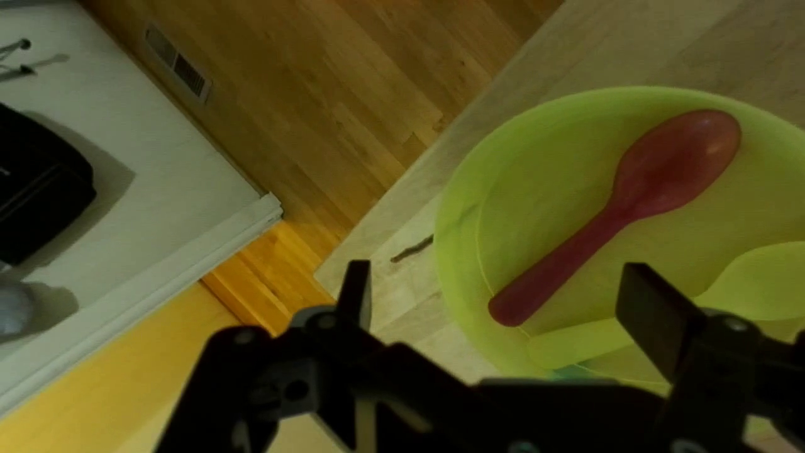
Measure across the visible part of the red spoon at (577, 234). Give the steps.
True size: about 15.1 cm
Endpoints: (489, 301), (733, 118)
Size in the image = sqrt((733 - 489)^2 + (301 - 118)^2) = 305 px
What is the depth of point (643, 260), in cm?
22.3
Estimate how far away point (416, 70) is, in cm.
122.3
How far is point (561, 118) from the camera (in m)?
0.202
